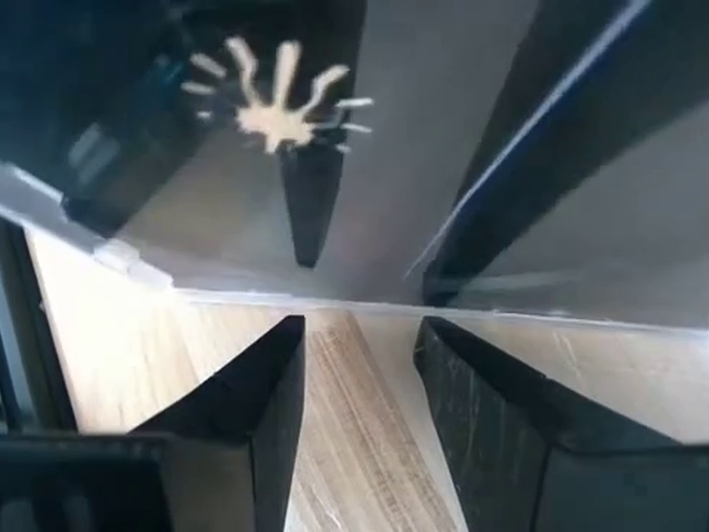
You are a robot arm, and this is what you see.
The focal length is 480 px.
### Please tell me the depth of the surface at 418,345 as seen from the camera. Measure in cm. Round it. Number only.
12

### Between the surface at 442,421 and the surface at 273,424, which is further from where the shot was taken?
surface at 442,421

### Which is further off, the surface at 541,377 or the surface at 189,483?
surface at 541,377

